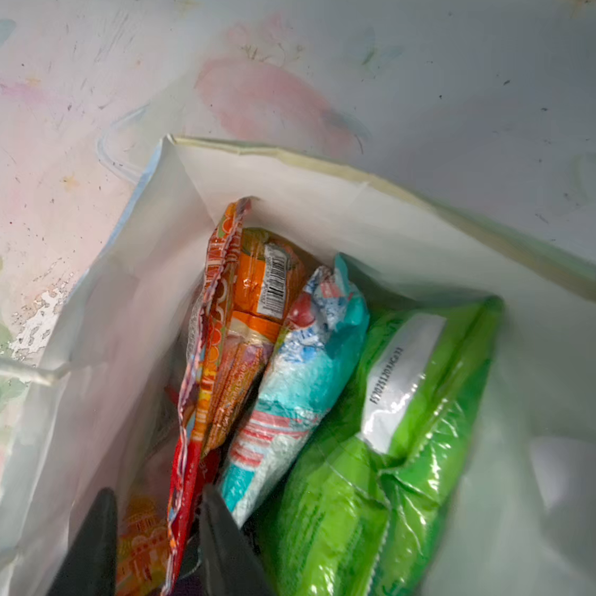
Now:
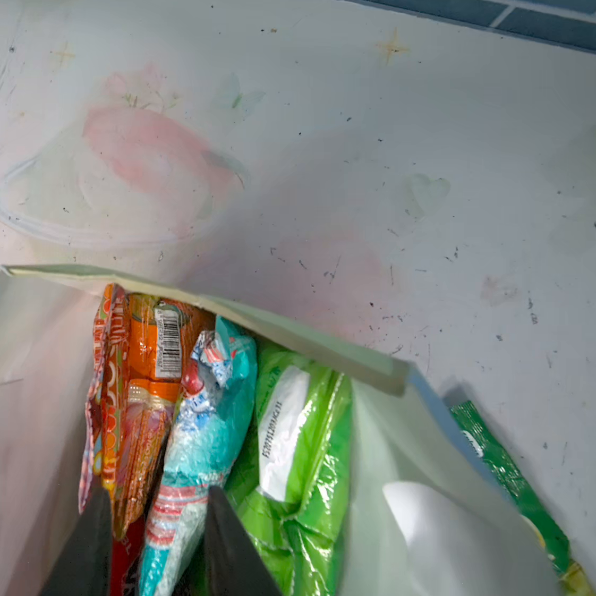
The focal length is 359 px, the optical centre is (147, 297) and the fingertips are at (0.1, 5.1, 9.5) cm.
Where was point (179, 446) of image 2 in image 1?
[279, 375]
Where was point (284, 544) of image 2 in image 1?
[380, 495]
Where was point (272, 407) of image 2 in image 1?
[389, 353]
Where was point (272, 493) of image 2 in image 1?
[373, 442]
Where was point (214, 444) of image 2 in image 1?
[317, 381]
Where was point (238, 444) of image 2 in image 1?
[337, 392]
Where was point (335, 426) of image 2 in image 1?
[465, 381]
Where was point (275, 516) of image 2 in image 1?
[372, 466]
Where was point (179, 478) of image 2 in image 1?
[275, 407]
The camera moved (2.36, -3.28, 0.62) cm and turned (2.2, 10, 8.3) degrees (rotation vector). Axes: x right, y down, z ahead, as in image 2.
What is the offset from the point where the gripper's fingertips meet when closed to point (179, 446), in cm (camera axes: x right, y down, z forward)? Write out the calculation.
Match in image 1: (279, 375)
Lens distortion: small
With the camera's turn undone = (279, 375) rotated by (-2.2, -10, -8.3) degrees = (223, 371)
Parallax in y = 371 - 446 = -75 px
Pixels from centre = 371 - 297 = 74 px
Depth = (focal length · move down - pixels from centre · move ahead) / parallax = (359 · (-3.28) - 74 · 0.62) / (-75) = (-1177.52 - 45.88) / (-75) = -1223.4 / (-75) = 16.3 cm
Right of the camera ≈ 1.4 cm
Down from the camera ≈ 6.3 cm
From the fingertips = (right, down, depth) - fingertips = (1.4, 6.3, 16.3) - (0.1, 5.1, 9.5) = (1.3, 1.2, 6.8) cm
Between the fingers? no
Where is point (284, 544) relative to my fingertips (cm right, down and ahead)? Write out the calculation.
Match in image 1: (380, 495)
Lens distortion: small
With the camera's turn undone = (380, 495) rotated by (-2.2, -10, -8.3) degrees = (327, 464)
Parallax in y = 464 - 544 = -80 px
Pixels from centre = 464 - 297 = 167 px
Depth = (focal length · move down - pixels from centre · move ahead) / parallax = (359 · (-3.28) - 167 · 0.62) / (-80) = (-1177.52 - 103.54) / (-80) = -1281.06 / (-80) = 16.0 cm
Right of the camera ≈ 6.1 cm
Down from the camera ≈ 10.2 cm
From the fingertips = (right, down, depth) - fingertips = (6.1, 10.2, 16.0) - (0.1, 5.1, 9.5) = (6.0, 5.1, 6.5) cm
Between the fingers? no
